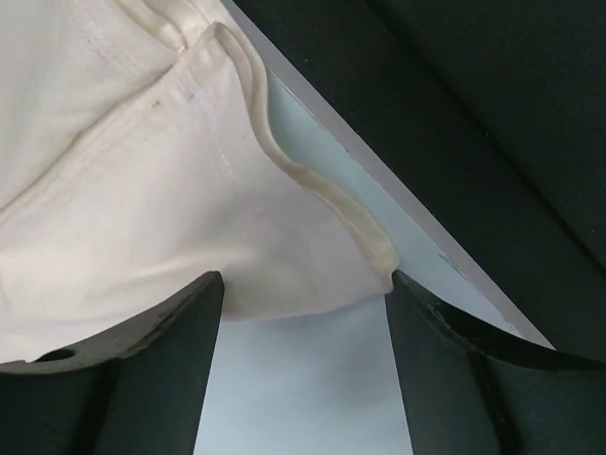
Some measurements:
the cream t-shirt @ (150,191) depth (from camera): 149 millimetres
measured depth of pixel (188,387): 107 millimetres
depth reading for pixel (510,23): 106 millimetres
